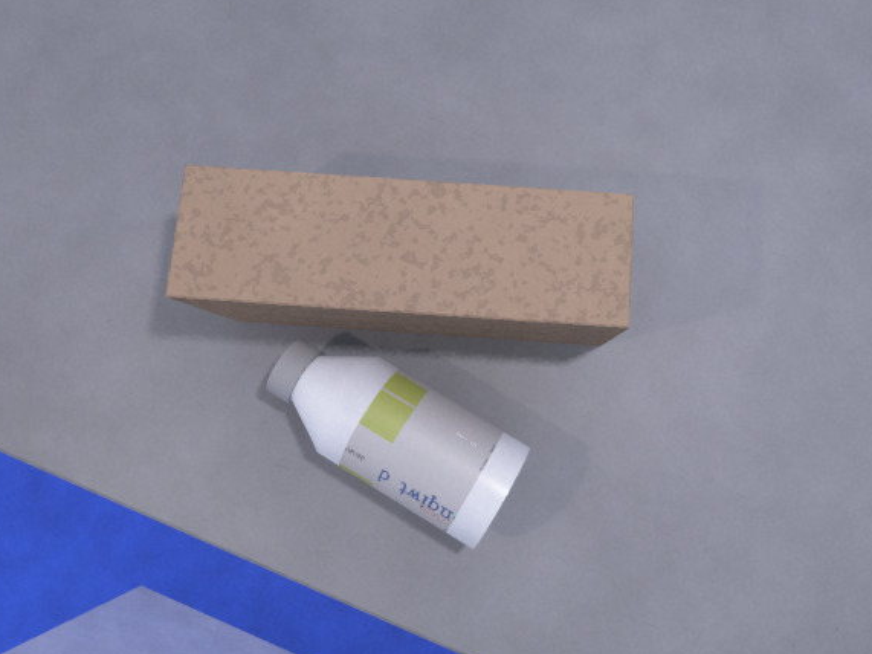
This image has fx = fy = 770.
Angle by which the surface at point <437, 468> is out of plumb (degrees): 87°
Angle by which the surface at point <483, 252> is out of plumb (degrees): 90°
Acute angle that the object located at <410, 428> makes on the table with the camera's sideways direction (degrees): 31°
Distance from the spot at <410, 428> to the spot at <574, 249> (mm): 112 mm
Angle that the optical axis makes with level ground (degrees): 82°
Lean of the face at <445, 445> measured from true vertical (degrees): 71°
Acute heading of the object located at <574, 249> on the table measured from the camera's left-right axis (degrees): 5°
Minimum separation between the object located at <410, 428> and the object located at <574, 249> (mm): 9 mm
